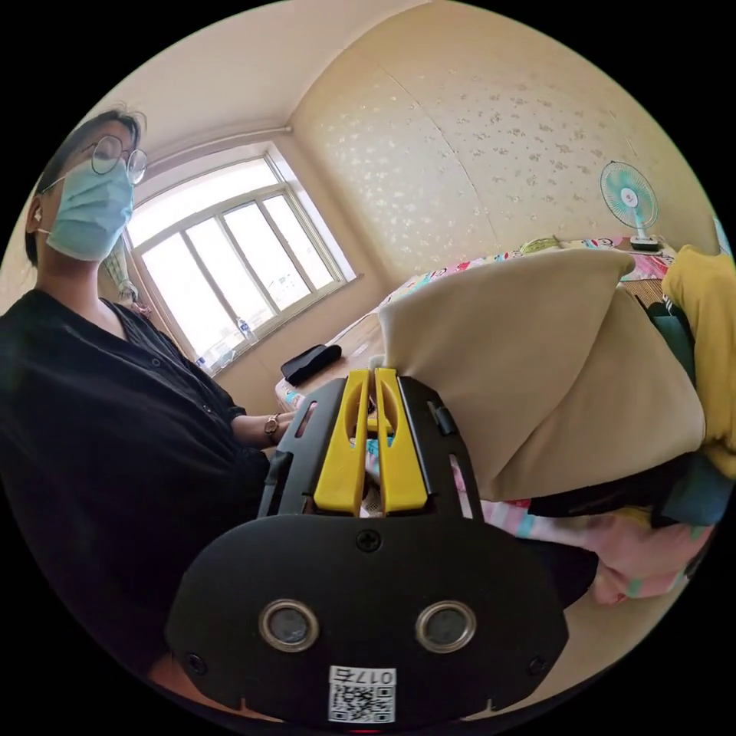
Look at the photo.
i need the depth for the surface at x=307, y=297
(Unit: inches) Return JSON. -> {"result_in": 92.5}
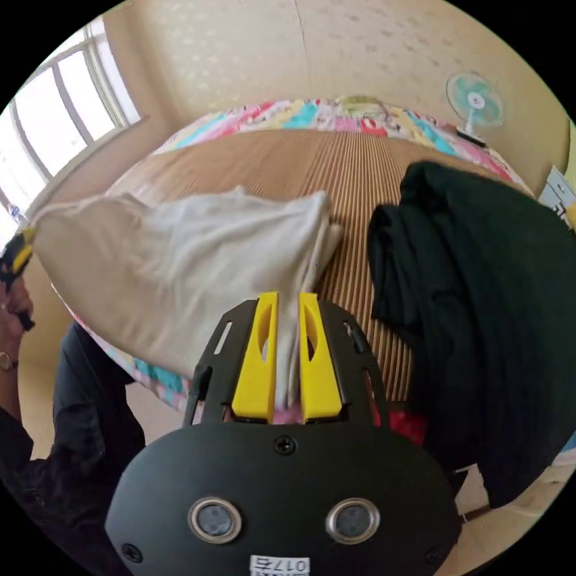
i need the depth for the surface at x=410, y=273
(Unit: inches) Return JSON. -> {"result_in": 8.7}
